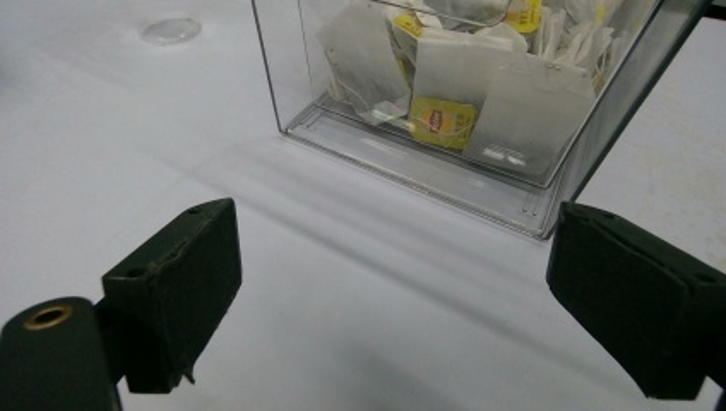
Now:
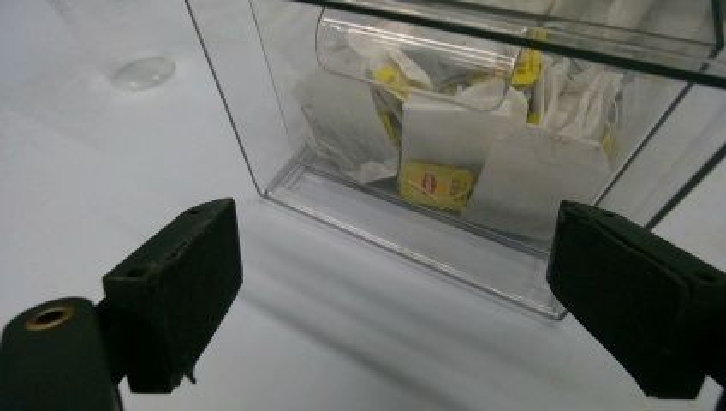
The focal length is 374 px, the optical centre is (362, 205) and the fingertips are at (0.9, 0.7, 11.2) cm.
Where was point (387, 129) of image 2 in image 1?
[401, 70]
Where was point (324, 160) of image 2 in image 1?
[341, 105]
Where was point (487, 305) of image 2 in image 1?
[482, 227]
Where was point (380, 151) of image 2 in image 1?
[394, 90]
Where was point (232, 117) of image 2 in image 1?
[266, 58]
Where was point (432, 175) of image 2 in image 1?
[439, 111]
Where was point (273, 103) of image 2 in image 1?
[300, 47]
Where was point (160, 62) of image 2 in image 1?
[187, 23]
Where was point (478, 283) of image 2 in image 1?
[476, 209]
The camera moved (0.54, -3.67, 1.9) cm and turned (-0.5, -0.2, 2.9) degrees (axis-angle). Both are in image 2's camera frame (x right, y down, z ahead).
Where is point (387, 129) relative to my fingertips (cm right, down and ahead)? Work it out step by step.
In image 1: (401, 70)
Lens distortion: small
With the camera's turn undone = (401, 70) rotated by (0.5, 0.2, -2.9) degrees = (395, 64)
Disparity in y = 64 - 129 = -65 px
Pixels from centre = 64 - 205 = -141 px
Depth = (focal length × move down - pixels from centre × move ahead) / disparity = (374 × (-3.67) - (-141) × 1.9) / (-65) = (-1372.58 - (-267.9)) / (-65) = -1104.68 / (-65) = 17.0 cm
Right of the camera = (x - centre x) × depth / focal length = (387 - 362) × 17.0 / 374 = 1.1 cm
Down from the camera = (y - centre y) × depth / focal length = (129 - 205) × 17.0 / 374 = -3.5 cm
Offset = (right, down, depth) - fingertips = (1.1, -3.5, 17.0) - (0.9, 0.7, 11.2) = (0.2, -4.2, 5.8) cm
Is that point where the fingertips would close? no
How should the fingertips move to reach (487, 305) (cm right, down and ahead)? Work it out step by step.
In image 1: (482, 227)
Lens distortion: small
With the camera's turn undone = (482, 227) rotated by (0.5, 0.2, -2.9) degrees = (484, 218)
Disparity in y = 218 - 305 = -87 px
Pixels from centre = 218 - 205 = 13 px
Depth = (focal length × move down - pixels from centre × move ahead) / disparity = (374 × (-3.67) - 13 × 1.9) / (-87) = (-1372.58 - 24.7) / (-87) = -1397.28 / (-87) = 16.1 cm
Right of the camera = (x - centre x) × depth / focal length = (487 - 362) × 16.1 / 374 = 5.4 cm
Down from the camera = (y - centre y) × depth / focal length = (305 - 205) × 16.1 / 374 = 4.3 cm
Offset = (right, down, depth) - fingertips = (5.4, 4.3, 16.1) - (0.9, 0.7, 11.2) = (4.5, 3.6, 4.9) cm
Is that point where the fingertips would close? no
